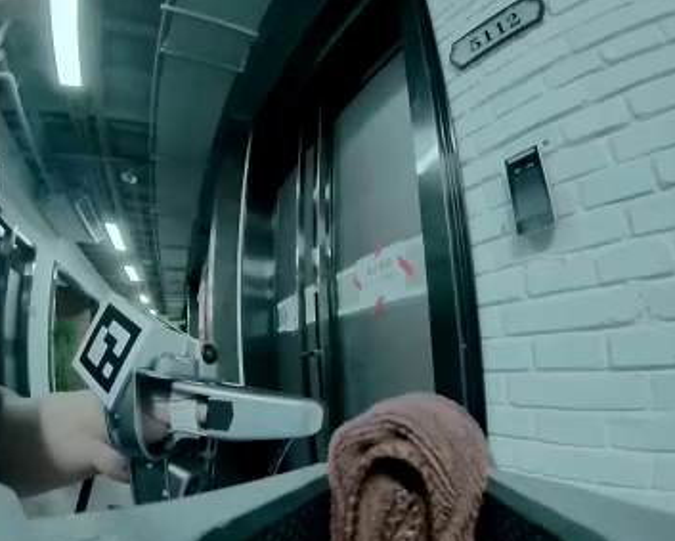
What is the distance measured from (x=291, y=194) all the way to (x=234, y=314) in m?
1.005

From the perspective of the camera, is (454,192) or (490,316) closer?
(490,316)

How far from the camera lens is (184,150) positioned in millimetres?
2735

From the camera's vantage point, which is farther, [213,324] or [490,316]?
[213,324]

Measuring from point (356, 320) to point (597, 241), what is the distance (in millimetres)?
989

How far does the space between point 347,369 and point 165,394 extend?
1.147m

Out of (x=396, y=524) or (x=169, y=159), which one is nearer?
(x=396, y=524)

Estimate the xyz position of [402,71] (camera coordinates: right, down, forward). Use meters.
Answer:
(0.241, -0.882, 1.160)

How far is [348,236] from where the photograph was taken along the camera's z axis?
1362 mm

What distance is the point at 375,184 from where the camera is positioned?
47.80 inches

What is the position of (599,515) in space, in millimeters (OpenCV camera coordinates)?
(59, 57, 34)

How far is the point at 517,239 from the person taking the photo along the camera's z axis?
464 mm

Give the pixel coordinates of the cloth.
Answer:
(402, 492)

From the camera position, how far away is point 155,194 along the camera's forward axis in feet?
11.069

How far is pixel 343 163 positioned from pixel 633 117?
4.336ft

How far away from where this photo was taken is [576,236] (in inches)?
14.47

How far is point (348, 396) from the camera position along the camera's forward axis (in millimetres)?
1226

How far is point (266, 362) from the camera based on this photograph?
6.955 ft
